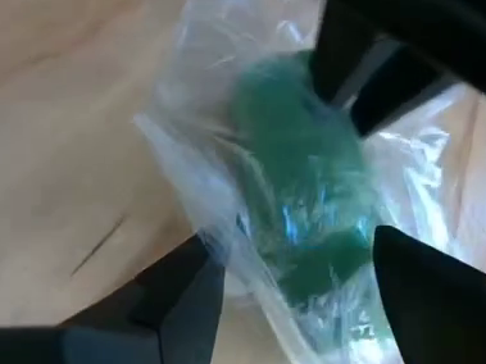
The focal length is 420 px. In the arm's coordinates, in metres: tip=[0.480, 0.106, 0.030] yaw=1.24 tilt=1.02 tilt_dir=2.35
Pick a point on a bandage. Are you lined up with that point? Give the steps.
Bandage: pixel (303, 195)
Spot straight below the gripper: (256, 261)
Offset right in the picture ~ 0.010 m
Offset up in the picture ~ 0.020 m
Picture right, in the arm's axes = (cos(yaw), sin(yaw)) = (cos(1.24), sin(1.24)) = (0.325, 0.946)
Picture up, in the arm's axes = (-sin(yaw), cos(yaw)) = (-0.946, 0.325)
Move = offset right * picture right + offset up * picture up = 0.010 * (0.325, 0.946) + 0.020 * (-0.946, 0.325) = (-0.016, 0.016) m
Goal = tip + move = (0.480, 0.106) + (-0.016, 0.016) = (0.464, 0.122) m
Distance to move = sqrt((-0.016)**2 + 0.016**2) = 0.023 m
Lined up (within 0.02 m)? 0.023 >= 0.02, so no
